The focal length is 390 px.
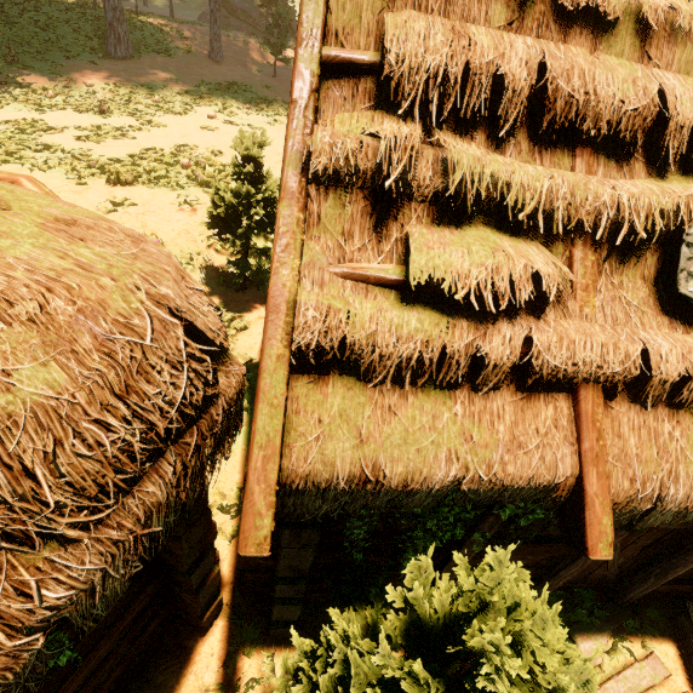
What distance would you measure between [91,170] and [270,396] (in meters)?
12.3

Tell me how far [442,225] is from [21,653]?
2839mm

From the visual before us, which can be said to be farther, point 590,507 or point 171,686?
point 171,686

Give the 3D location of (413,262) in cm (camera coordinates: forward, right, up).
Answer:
(231, 41, 51)

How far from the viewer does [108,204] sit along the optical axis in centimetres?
985

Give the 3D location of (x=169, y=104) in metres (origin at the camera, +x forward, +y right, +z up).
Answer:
(18.30, -8.41, 11.51)

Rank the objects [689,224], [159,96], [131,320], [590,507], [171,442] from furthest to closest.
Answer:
[159,96] > [689,224] > [590,507] > [171,442] > [131,320]

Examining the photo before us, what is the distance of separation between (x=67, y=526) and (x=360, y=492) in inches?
60.0

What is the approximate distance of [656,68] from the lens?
2857 millimetres

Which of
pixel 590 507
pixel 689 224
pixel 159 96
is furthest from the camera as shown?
pixel 159 96

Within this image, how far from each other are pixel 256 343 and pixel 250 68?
24.7 m

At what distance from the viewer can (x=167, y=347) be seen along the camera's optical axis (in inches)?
73.6

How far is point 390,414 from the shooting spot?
242 centimetres

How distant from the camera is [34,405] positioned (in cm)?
132

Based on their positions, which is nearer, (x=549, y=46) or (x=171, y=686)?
(x=549, y=46)

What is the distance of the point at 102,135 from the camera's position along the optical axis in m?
13.7

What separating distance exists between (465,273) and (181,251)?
28.8 feet

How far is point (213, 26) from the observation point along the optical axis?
2226 cm

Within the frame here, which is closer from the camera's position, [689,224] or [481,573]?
[481,573]

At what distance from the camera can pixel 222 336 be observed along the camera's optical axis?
2.43m

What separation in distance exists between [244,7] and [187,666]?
40.1 meters

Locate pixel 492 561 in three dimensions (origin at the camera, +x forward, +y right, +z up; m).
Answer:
(1.95, 0.73, -1.07)

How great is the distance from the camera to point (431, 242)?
2.40m
